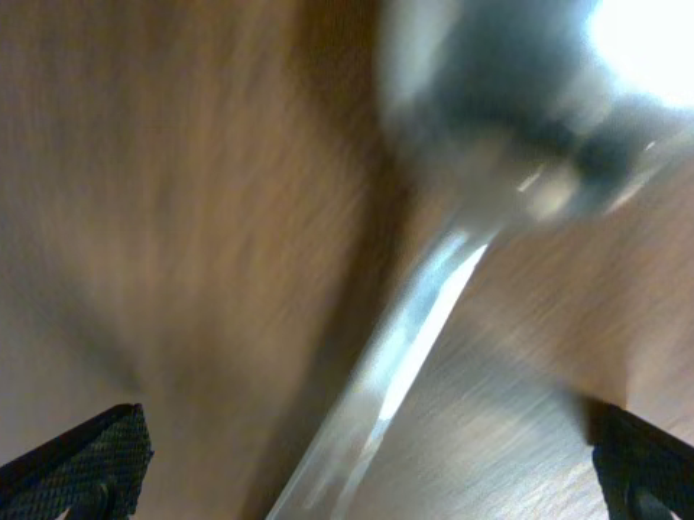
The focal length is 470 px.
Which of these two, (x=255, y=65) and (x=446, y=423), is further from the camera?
(x=446, y=423)

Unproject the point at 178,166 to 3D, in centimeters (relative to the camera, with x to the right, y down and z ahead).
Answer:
(-2.7, -1.5, 7.5)

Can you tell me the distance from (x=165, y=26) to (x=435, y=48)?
0.123 ft

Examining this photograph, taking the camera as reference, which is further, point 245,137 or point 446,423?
point 446,423

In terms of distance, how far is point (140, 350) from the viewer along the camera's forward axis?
0.314 ft

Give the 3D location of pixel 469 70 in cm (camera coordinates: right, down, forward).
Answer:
(1.7, -2.6, 6.3)

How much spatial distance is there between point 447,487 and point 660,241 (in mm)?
70

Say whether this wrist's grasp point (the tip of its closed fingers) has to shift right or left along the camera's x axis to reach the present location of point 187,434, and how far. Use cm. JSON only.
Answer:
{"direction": "left", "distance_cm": 4.0}

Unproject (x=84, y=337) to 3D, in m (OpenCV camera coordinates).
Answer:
(-0.052, 0.015, 0.096)

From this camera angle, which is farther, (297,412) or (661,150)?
(297,412)

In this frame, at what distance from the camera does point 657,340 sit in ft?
0.26

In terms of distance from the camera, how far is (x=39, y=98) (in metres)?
0.07

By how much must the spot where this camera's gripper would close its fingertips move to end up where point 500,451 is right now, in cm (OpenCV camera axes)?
(2.9, 0.6, 0.3)

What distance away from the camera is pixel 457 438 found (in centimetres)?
9.8

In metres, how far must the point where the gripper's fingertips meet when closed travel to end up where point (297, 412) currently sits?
0.01

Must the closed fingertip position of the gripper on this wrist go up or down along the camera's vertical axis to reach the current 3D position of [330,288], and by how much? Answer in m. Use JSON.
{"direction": "up", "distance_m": 0.030}

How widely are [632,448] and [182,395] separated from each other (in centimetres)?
8.7

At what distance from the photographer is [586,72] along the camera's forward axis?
0.202 ft

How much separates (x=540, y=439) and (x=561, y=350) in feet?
0.08

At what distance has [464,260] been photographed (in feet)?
0.25

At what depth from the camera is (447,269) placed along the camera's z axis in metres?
0.08

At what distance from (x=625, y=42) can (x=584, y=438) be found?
75 mm

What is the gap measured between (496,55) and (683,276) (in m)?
0.05

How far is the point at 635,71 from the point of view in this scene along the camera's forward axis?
6.1cm

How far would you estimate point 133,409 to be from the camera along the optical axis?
0.09m
